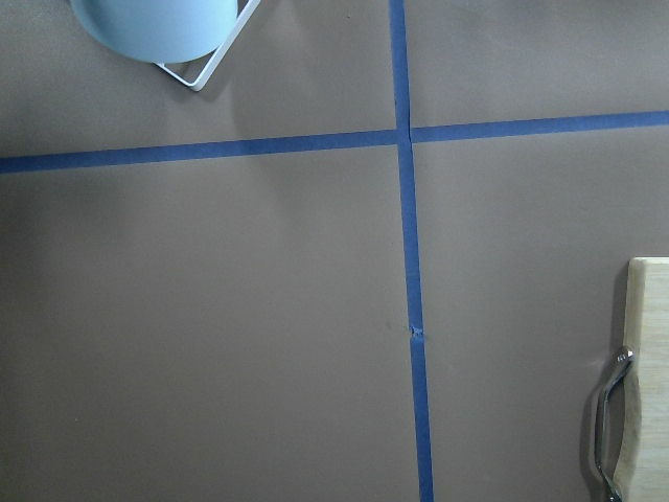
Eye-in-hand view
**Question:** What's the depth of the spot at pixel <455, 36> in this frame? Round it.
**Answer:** About 32 cm

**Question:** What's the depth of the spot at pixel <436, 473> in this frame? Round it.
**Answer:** About 35 cm

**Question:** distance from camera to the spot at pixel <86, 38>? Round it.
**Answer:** About 31 cm

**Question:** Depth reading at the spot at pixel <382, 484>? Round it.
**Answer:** About 35 cm

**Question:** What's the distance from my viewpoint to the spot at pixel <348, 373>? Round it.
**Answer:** About 34 cm

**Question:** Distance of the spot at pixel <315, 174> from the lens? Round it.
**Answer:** About 32 cm

